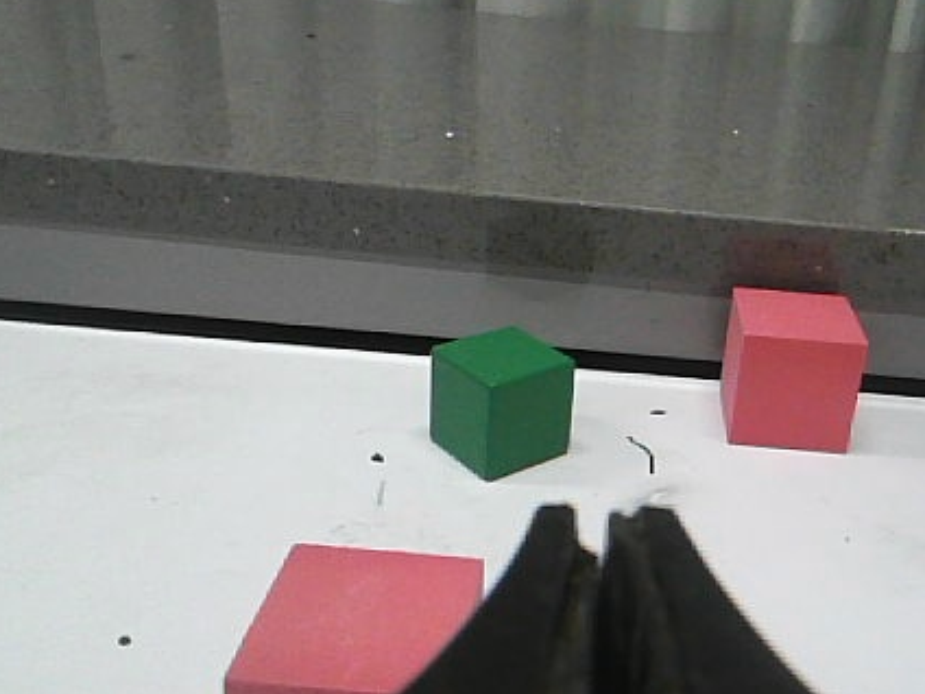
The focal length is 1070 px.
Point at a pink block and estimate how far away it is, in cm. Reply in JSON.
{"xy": [797, 345], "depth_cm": 50.5}
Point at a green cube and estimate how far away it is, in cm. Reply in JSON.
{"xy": [500, 387], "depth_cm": 46.2}
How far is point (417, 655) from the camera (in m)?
0.286
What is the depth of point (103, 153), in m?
0.556
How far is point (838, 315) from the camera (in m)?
0.533
